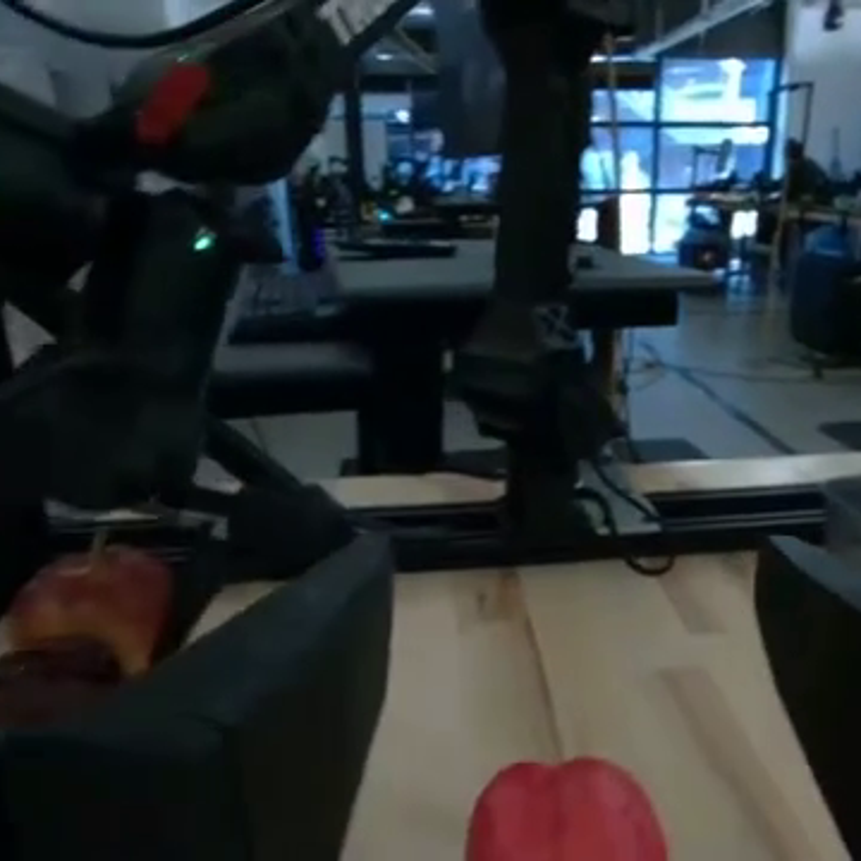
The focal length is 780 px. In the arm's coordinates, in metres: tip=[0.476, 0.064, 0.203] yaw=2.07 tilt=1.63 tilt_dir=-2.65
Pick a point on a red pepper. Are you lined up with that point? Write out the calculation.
Red pepper: at (568, 811)
Where the gripper would land if lowered straight down: below the image
Error right in the image: about 0.004 m
Error up in the image: about 0.105 m
Image right, in the arm's axes = (cos(yaw), sin(yaw)) = (cos(2.07), sin(2.07)) = (-0.479, 0.878)
Image up, in the arm's axes = (-sin(yaw), cos(yaw)) = (-0.878, -0.479)
Move = error right * image right + error up * image up = 0.004 * (-0.479, 0.878) + 0.105 * (-0.878, -0.479) = (-0.094, -0.047) m
Goal = tip + move = (0.476, 0.064) + (-0.094, -0.047) = (0.382, 0.017) m
Distance to move = sqrt((-0.094)^2 + (-0.047)^2) = 0.105 m
Lined up (within 0.02 m)? 0.105 >= 0.02, so no
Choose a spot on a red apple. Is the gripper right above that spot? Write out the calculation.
Red apple: at (96, 596)
Where the gripper would land if lowered straight down: below the image
Error right in the image: about -0.209 m
Error up in the image: about 0.227 m
Image right, in the arm's axes = (cos(yaw), sin(yaw)) = (cos(2.07), sin(2.07)) = (-0.479, 0.878)
Image up, in the arm's axes = (-sin(yaw), cos(yaw)) = (-0.878, -0.479)
Move = error right * image right + error up * image up = -0.209 * (-0.479, 0.878) + 0.227 * (-0.878, -0.479) = (-0.099, -0.292) m
Goal = tip + move = (0.476, 0.064) + (-0.099, -0.292) = (0.377, -0.228) m
Distance to move = sqrt((-0.099)^2 + (-0.292)^2) = 0.308 m
Lined up (within 0.02 m)? 0.308 >= 0.02, so no
